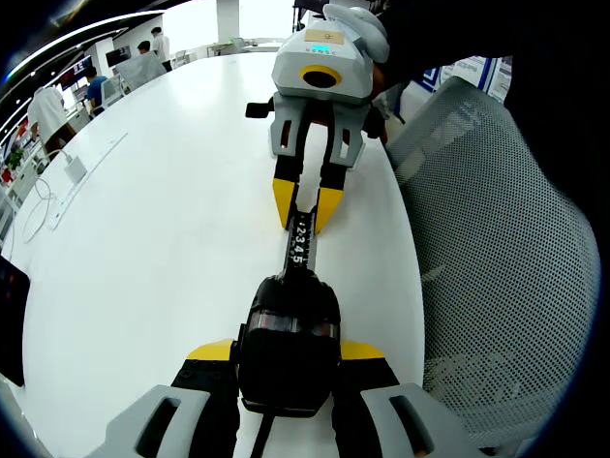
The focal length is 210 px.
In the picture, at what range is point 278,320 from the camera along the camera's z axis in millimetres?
76

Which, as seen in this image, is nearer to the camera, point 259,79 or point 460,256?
point 460,256

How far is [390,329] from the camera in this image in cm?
15.9

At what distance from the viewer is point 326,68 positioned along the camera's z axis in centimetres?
10.3

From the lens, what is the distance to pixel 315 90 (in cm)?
13.5

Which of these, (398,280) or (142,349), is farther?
(398,280)

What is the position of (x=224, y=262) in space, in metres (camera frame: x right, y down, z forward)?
(-0.075, 0.031, 0.180)

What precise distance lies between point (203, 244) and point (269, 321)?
0.144 m

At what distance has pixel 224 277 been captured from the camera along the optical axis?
0.172m

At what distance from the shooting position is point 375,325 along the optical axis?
0.160 m

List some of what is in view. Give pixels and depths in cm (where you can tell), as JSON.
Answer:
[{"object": "black tape measure case", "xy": [289, 330], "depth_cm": 7.3}, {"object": "grey mesh chair", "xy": [500, 239]}]

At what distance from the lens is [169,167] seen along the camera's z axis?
0.828 ft

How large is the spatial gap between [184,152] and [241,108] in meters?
0.179

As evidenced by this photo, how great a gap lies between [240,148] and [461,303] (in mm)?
347

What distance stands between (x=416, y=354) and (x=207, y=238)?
0.768ft

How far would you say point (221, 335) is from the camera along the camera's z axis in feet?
0.466

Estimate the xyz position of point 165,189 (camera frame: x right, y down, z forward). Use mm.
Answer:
(-186, -56, 227)

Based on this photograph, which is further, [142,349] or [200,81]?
[200,81]
